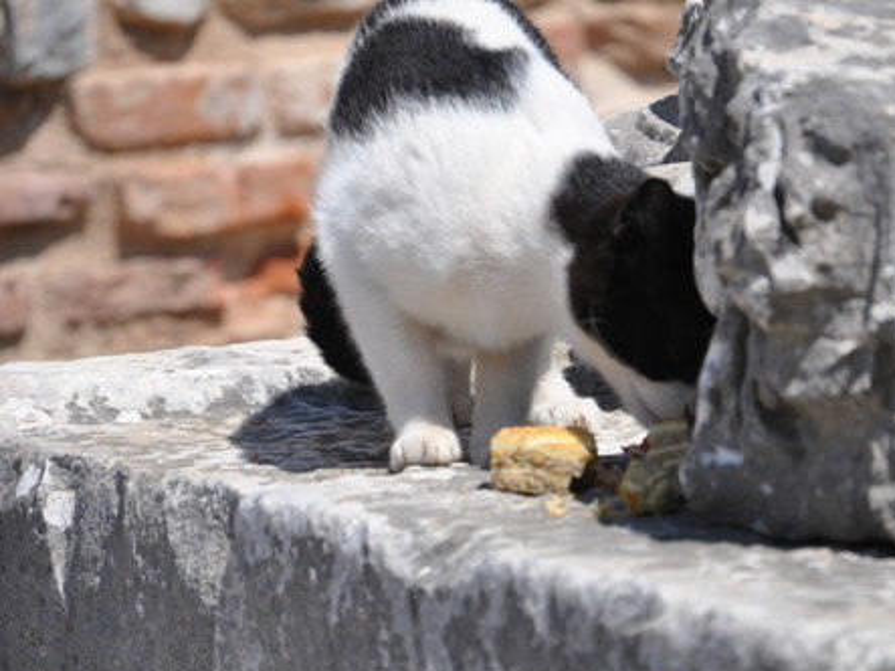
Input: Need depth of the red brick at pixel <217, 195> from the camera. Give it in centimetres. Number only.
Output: 181.6
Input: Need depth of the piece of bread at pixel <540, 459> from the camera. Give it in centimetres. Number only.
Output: 109.4
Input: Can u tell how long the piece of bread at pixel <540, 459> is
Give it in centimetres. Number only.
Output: 5.2
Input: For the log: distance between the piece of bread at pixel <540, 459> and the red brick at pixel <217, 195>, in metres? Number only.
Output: 0.793
